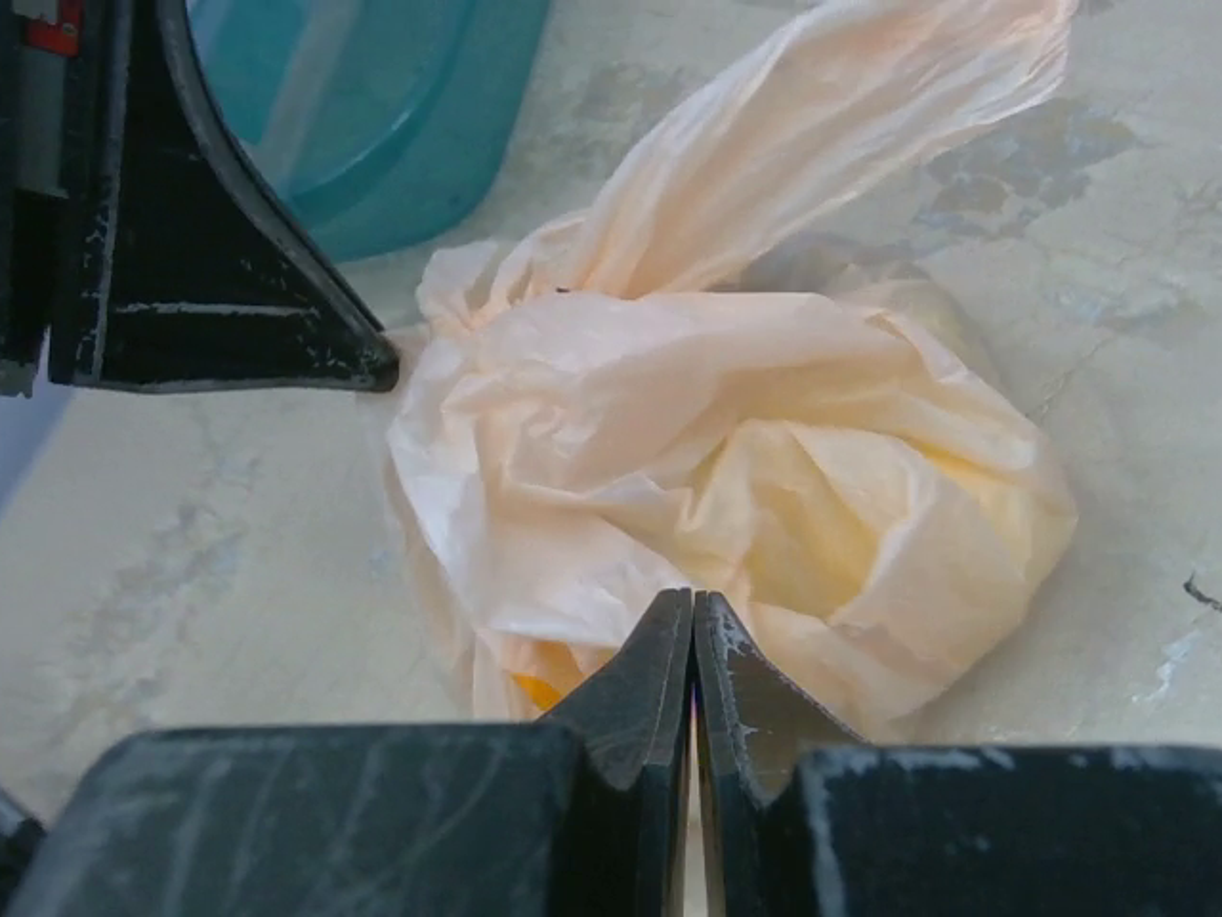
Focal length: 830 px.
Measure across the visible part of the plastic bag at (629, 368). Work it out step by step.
Actual span ~ 15.7 cm
Opposite edges: (405, 368), (978, 368)
Span in pixels = 978 - 405 = 573 px
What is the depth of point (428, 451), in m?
0.203
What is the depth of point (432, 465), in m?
0.200
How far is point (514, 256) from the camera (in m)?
0.240
